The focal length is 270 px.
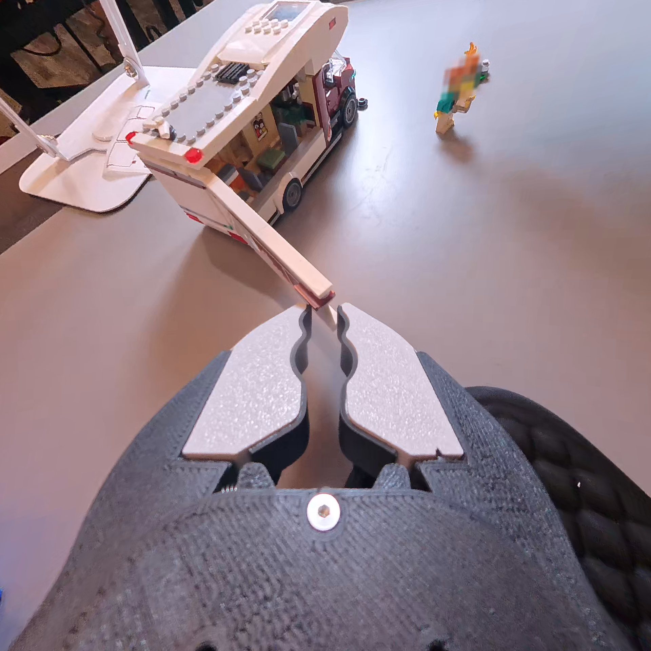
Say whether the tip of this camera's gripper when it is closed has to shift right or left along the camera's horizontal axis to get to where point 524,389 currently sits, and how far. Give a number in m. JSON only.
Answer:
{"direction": "right", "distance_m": 0.110}

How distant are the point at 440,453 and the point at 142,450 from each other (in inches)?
2.74

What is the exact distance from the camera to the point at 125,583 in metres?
0.041

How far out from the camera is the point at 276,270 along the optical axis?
154 millimetres

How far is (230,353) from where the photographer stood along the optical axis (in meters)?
0.094

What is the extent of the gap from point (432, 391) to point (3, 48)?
1796 mm

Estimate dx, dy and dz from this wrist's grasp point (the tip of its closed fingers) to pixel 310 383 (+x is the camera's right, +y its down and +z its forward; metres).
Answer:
(-0.009, 0.045, 0.027)

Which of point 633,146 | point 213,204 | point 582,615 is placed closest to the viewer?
point 582,615

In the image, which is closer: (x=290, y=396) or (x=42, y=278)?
(x=290, y=396)

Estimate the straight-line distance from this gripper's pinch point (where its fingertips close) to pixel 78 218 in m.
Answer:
0.293

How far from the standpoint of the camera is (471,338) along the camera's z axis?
0.165 metres

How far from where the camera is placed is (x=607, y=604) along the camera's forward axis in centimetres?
10.1

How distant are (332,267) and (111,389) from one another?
0.589 ft

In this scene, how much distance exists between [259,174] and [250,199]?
20 mm

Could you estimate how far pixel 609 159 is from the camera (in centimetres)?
19.6

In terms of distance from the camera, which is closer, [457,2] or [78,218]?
[78,218]

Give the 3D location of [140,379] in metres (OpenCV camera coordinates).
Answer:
(-0.130, 0.038, 0.192)

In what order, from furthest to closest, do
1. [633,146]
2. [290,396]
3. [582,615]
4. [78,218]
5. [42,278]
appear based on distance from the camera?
[78,218]
[42,278]
[633,146]
[290,396]
[582,615]

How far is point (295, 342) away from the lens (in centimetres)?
9.8

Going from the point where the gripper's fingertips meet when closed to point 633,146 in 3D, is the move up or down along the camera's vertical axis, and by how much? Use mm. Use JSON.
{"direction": "up", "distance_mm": 119}

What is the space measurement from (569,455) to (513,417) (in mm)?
24

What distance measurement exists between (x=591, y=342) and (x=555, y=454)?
7.4 centimetres

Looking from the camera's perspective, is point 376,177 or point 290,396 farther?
point 376,177

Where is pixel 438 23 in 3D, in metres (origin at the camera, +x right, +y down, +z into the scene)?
(0.122, -0.325, 0.294)

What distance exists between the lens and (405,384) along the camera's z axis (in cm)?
8.2

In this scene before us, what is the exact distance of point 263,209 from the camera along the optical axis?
20.2 cm

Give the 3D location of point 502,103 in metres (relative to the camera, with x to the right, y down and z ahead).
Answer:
(0.152, -0.190, 0.234)
